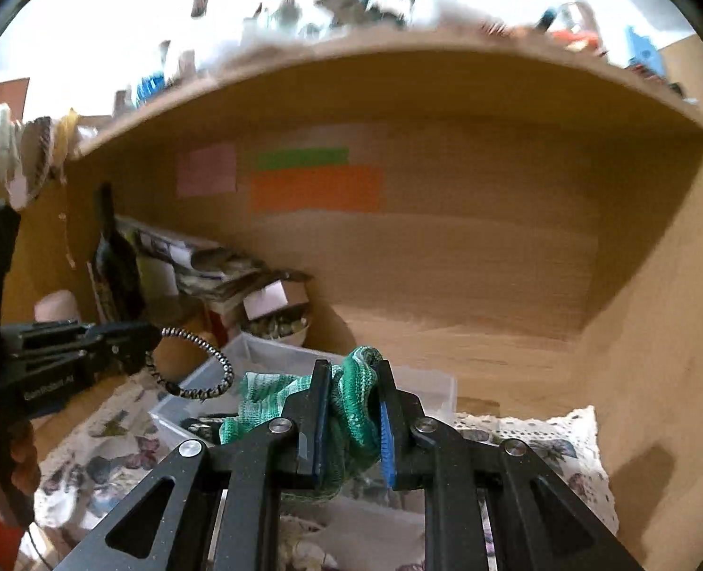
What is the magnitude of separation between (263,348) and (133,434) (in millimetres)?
210

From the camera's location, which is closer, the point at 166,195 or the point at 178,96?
the point at 178,96

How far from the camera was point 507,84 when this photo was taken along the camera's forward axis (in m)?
0.16

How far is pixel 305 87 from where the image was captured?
8.07 inches

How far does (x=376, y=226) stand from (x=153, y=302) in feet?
1.11

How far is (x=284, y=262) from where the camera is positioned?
455 millimetres

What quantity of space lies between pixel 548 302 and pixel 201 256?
49.8 cm

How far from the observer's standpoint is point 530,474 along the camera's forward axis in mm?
52

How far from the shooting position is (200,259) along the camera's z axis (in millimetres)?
372

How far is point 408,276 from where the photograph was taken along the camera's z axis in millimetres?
404

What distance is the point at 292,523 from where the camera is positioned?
18.5cm

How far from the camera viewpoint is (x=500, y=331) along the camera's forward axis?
0.39 m

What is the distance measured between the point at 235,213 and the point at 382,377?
0.43 m

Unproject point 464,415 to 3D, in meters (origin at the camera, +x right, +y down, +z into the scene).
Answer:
(0.136, 0.154, 0.304)

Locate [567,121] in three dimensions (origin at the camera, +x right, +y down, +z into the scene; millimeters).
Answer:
(236, -183, 214)

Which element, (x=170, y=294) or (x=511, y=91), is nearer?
(x=511, y=91)

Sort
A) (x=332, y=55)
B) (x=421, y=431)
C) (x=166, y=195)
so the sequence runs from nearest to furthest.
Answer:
(x=421, y=431), (x=332, y=55), (x=166, y=195)

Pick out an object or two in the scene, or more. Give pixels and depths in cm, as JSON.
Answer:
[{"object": "butterfly-print tablecloth", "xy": [564, 451], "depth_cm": 22.1}]
